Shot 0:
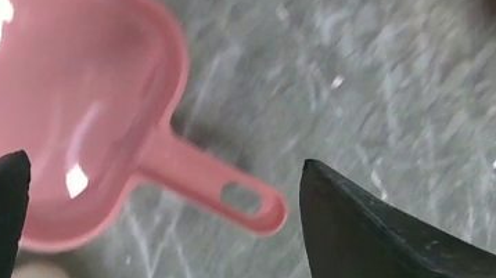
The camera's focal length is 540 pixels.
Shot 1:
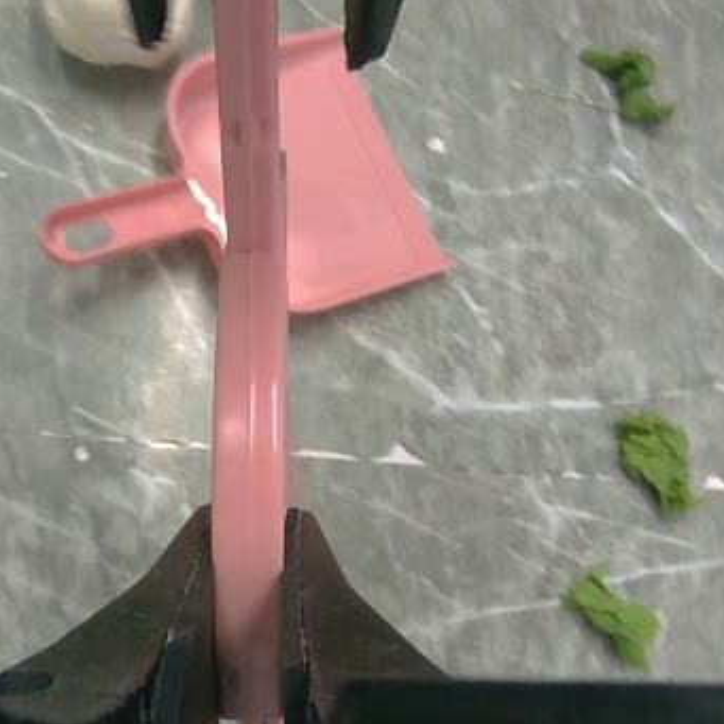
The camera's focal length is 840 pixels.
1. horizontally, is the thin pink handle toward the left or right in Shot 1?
Left
